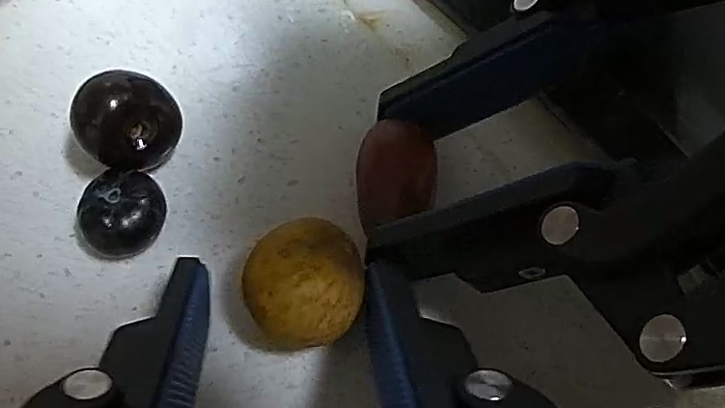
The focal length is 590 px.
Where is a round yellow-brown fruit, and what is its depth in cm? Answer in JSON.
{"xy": [300, 278], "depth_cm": 10.8}
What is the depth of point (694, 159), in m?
0.075
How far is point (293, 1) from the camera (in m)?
0.194
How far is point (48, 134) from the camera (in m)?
0.168
